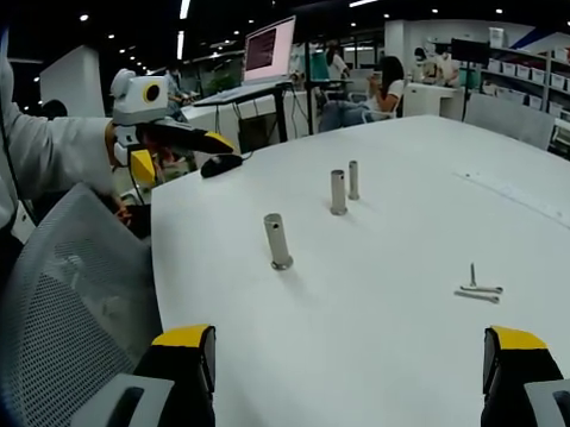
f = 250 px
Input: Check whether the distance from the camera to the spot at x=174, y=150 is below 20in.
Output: Yes
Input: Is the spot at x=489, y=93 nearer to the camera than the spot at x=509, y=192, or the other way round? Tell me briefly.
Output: That's the spot at x=509, y=192.
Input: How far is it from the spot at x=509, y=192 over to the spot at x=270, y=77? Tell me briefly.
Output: About 32.1in apart.
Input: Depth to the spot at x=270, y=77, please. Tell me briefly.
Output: Somewhere near 32.1in.
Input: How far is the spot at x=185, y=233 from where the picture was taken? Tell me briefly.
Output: Close to 15.2in.
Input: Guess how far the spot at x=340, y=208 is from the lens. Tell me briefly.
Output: Depth: 14.2in.
